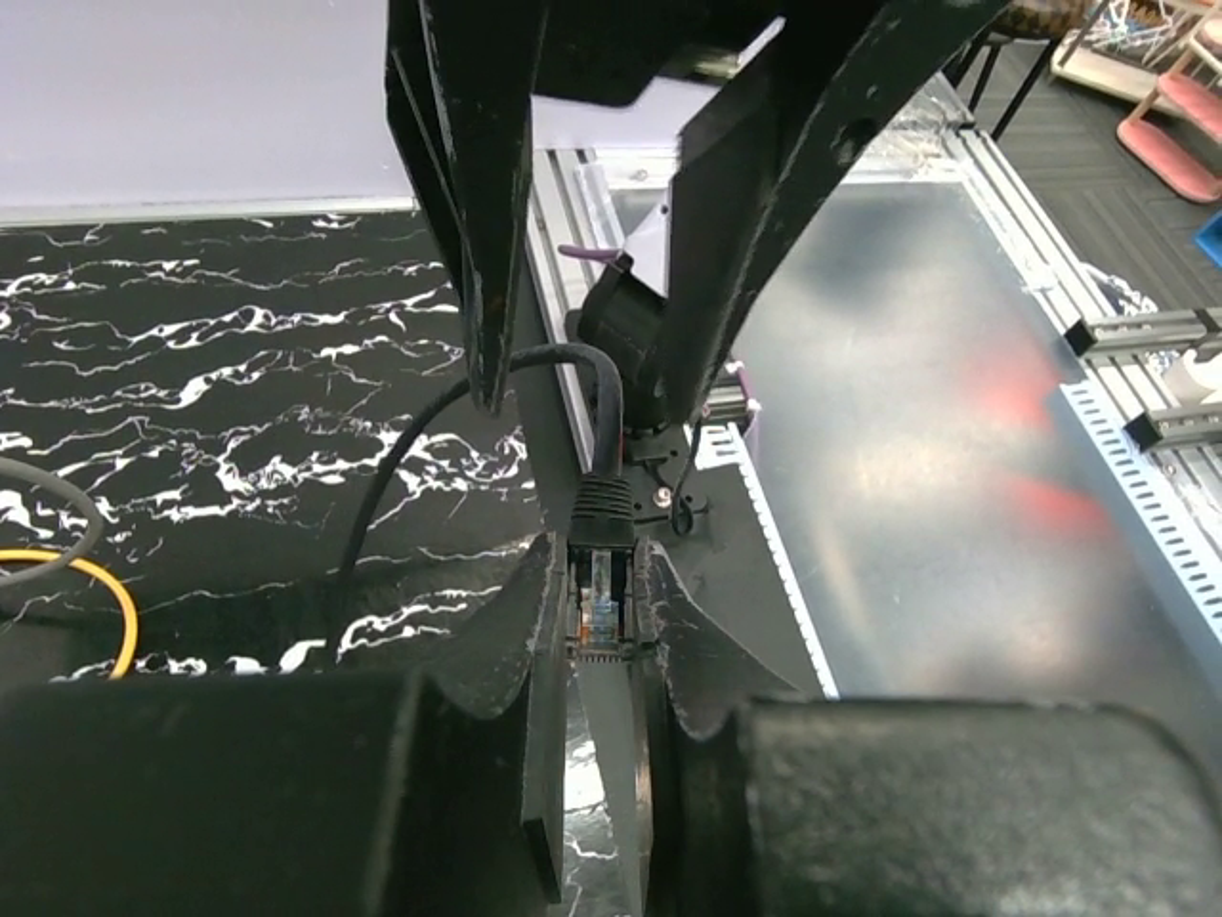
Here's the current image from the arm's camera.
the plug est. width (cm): 1
